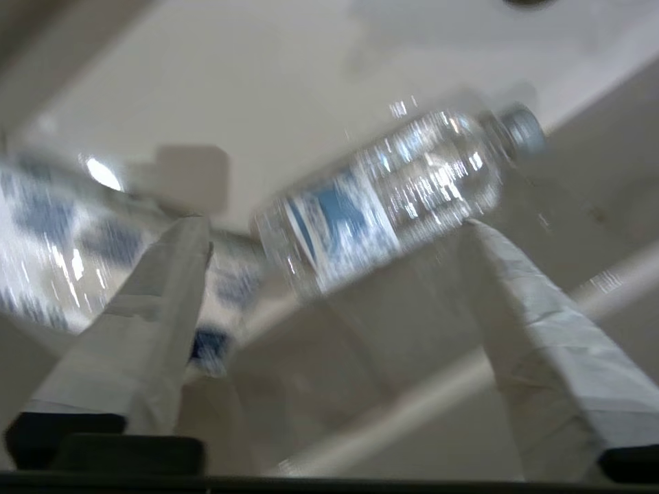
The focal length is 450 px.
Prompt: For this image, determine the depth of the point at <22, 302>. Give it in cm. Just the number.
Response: 29.2

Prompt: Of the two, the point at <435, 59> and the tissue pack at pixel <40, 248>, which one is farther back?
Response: point at <435, 59>

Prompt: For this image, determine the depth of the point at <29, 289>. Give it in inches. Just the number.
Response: 11.4

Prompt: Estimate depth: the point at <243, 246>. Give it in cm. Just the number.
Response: 33.8

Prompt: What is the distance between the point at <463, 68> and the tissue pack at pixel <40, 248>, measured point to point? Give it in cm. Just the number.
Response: 32.4

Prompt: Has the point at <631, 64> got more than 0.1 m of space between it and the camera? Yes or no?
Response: Yes

